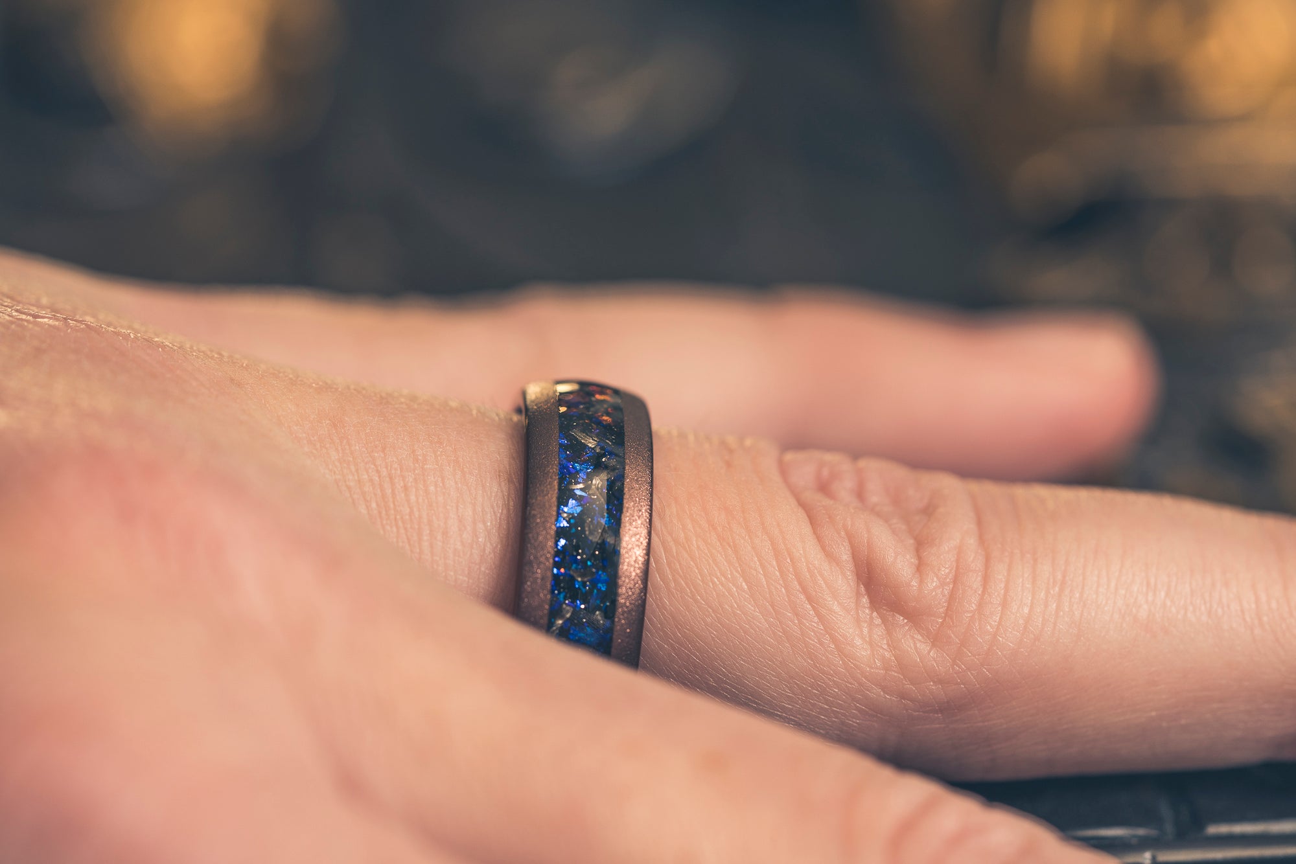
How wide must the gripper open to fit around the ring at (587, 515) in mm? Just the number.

8

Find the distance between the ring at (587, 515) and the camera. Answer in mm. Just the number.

103

